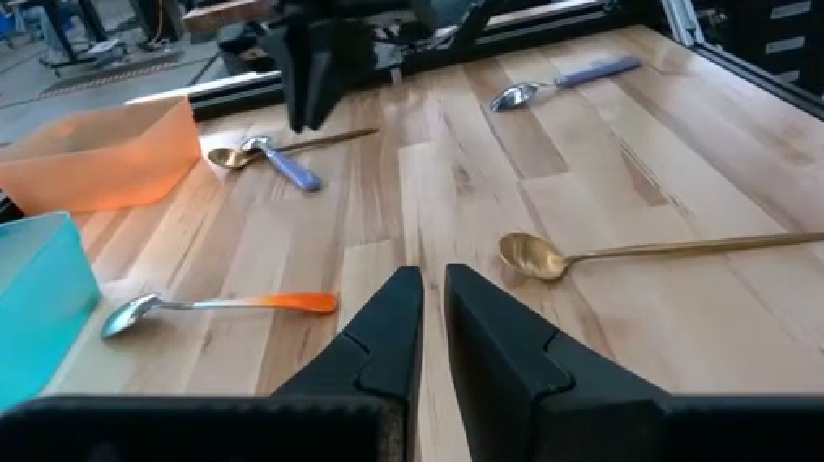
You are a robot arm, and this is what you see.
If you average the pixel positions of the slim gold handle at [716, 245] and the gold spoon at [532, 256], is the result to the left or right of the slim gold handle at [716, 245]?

Left

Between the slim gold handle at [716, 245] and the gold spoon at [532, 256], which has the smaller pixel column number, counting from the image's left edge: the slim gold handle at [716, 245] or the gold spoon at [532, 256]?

The gold spoon

